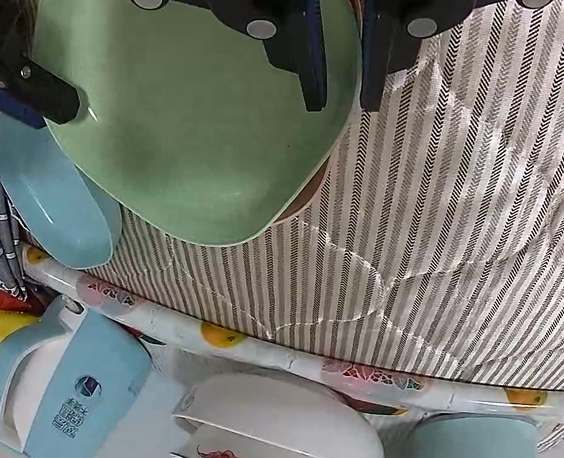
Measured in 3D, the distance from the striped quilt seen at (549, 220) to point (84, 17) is 25.0 cm.
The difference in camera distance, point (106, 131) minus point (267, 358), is -10.9 cm.
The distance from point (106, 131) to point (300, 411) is 21.9 cm.
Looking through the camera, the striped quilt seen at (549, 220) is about 15.1 cm away.
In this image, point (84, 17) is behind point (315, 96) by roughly 3.2 cm.
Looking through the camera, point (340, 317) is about 24.4 cm away.
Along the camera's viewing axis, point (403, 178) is 16.8 cm out.
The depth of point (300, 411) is 24.7 cm.
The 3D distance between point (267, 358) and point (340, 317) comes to 7.3 cm.
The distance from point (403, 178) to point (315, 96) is 8.1 cm.
